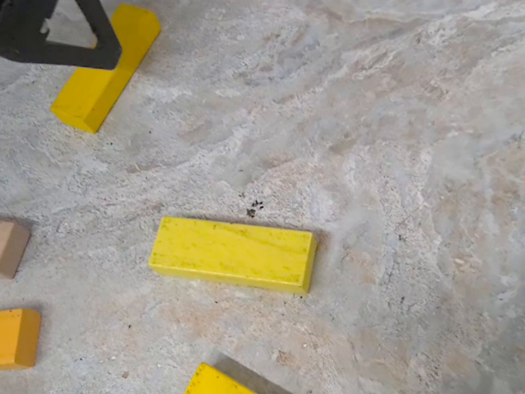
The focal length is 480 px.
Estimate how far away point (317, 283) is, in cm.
26.6
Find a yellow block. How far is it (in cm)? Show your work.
Pixel: (258, 256)
Edge pixels: (228, 282), (236, 224)
Size in the image = sqrt((236 - 228)^2 + (282 - 224)^2) = 59 px
Real size ≈ 3.1 cm
Distance = focal length * real size / size in the image = 480 * 3.1 / 59 = 25.2 cm
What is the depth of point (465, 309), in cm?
24.8
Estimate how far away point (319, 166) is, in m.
0.292
